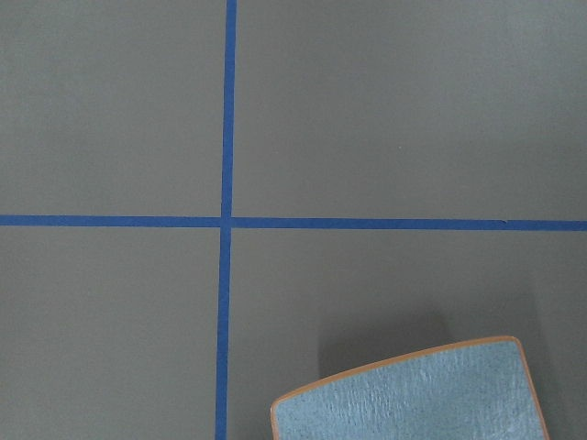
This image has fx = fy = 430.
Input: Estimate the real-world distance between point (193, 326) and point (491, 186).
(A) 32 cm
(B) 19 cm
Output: (A) 32 cm
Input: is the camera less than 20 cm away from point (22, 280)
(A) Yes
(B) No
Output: (B) No
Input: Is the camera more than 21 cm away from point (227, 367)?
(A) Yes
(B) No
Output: (A) Yes
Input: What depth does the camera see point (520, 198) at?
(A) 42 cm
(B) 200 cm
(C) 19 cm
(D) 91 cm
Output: (A) 42 cm
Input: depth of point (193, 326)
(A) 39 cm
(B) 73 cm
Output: (A) 39 cm
